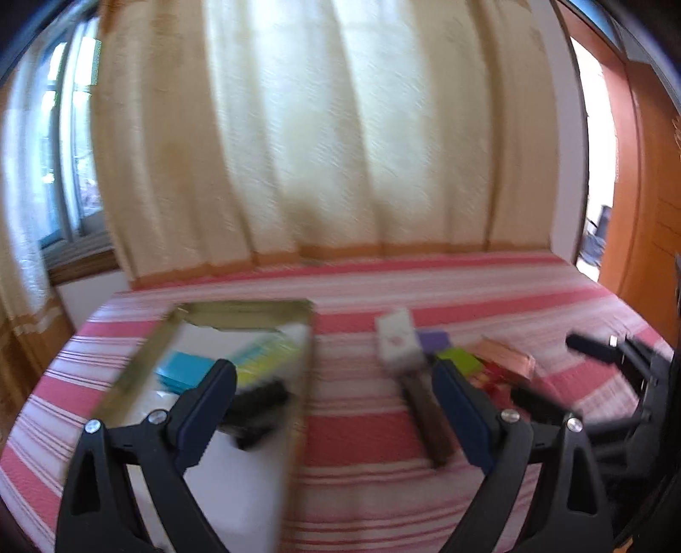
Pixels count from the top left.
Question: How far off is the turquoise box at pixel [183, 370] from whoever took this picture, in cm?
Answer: 21.9cm

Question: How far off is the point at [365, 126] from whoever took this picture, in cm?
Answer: 38.5cm

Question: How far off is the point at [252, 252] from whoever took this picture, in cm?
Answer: 48.9cm

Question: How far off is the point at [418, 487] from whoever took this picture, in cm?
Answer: 14.6cm

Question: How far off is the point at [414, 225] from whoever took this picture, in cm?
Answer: 48.8cm

